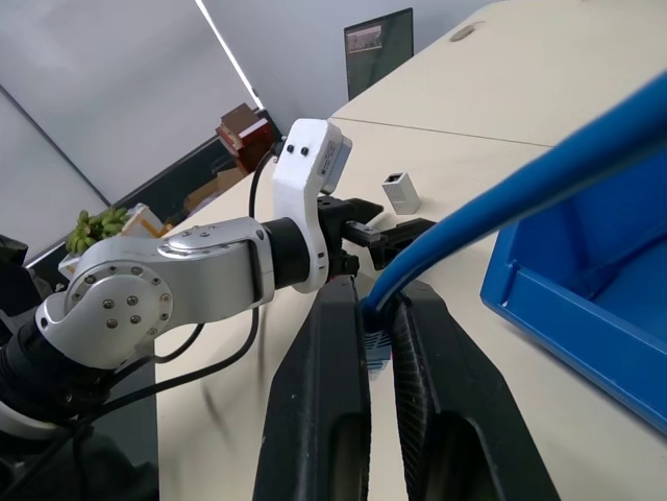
Prompt: What's the depth to the point at (266, 282)? Give it in millimeters. A rough figure will do.
Response: 266

Prompt: How far do you reckon the point at (544, 336) is from the point at (345, 319)? Give it in millimeters. A rough figure will do.
Response: 138

Prompt: The point at (544, 336) farther than the point at (345, 319) by? Give it in millimeters. A rough figure will do.
Response: 103

Prompt: Give the depth of the point at (174, 307) relative to the camera. Give it in millimeters. A rough figure will do.
Response: 241

Prompt: What's the camera depth reading for the point at (166, 474)? Give it in millimeters. A rough figure will do.
Response: 281

Prompt: Can you tell if the point at (186, 414) is more than 100 millimeters away from the camera? (Y/N)
Response: Y

